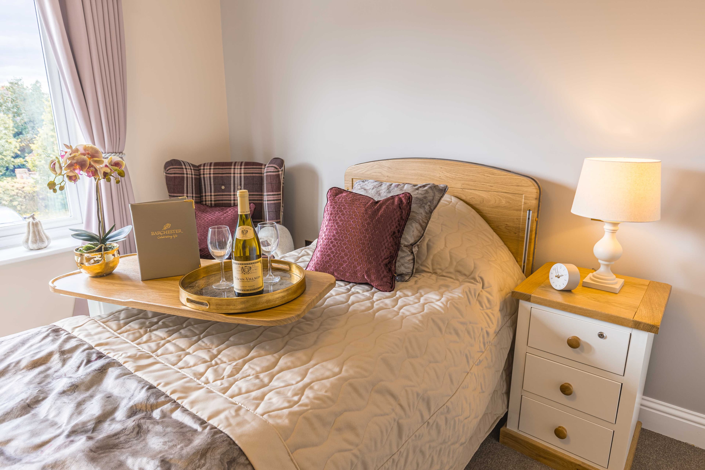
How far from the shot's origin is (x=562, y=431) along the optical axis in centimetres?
165

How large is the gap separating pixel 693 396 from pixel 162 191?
3.09 metres

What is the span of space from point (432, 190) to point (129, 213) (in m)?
1.82

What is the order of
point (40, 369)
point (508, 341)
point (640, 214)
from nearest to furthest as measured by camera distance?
point (40, 369)
point (640, 214)
point (508, 341)

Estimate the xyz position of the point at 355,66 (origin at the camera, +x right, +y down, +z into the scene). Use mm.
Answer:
(16, -974, 2445)

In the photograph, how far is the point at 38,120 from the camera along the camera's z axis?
2.38 metres

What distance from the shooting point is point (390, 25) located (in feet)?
7.41

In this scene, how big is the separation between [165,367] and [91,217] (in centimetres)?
172

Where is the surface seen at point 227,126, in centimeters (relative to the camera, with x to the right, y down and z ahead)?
(-94, -82, 320)

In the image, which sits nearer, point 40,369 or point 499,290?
point 40,369

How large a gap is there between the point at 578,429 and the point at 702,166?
1.11 meters

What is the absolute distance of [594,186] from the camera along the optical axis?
1.55 m

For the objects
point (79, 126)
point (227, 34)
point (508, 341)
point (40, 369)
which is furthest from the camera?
point (227, 34)

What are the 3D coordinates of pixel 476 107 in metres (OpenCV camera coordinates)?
(0.60, -0.62, 2.07)

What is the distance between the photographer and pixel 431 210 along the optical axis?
1.82 m

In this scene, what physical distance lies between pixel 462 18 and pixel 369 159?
2.88ft

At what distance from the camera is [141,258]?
1416 millimetres

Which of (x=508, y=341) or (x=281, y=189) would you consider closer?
(x=508, y=341)

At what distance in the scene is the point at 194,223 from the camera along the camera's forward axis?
1.48 metres

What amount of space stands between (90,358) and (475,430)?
1315 mm

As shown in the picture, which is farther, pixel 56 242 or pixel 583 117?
pixel 56 242

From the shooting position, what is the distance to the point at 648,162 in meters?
1.49

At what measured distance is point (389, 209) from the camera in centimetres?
168
